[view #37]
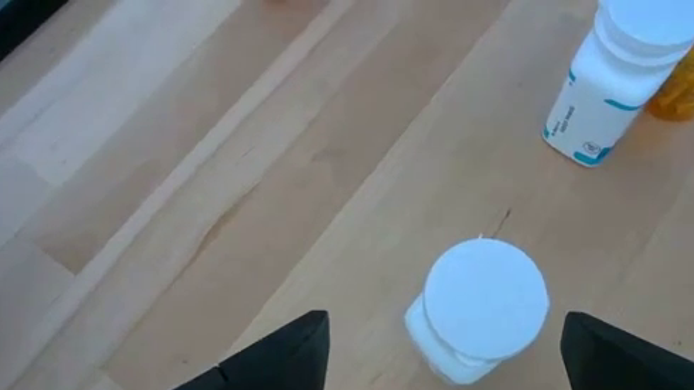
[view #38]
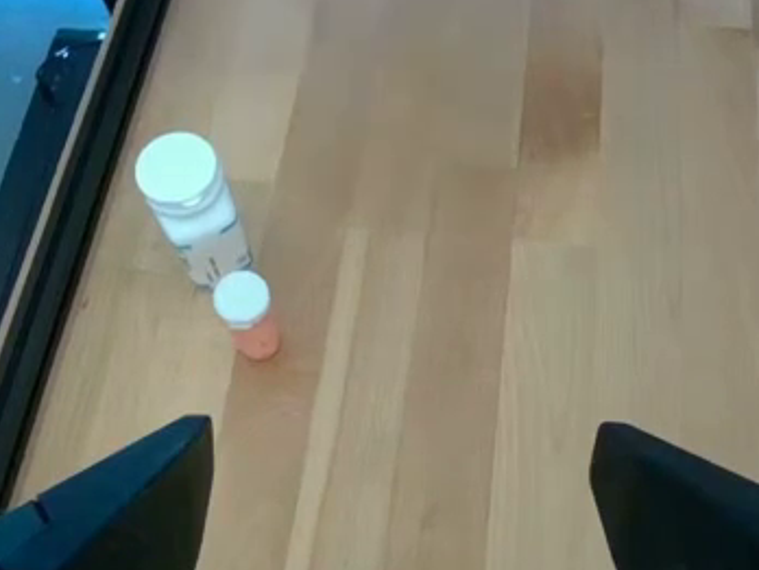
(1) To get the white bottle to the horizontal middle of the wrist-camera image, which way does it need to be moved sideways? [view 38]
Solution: right
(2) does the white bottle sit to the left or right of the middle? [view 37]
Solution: right
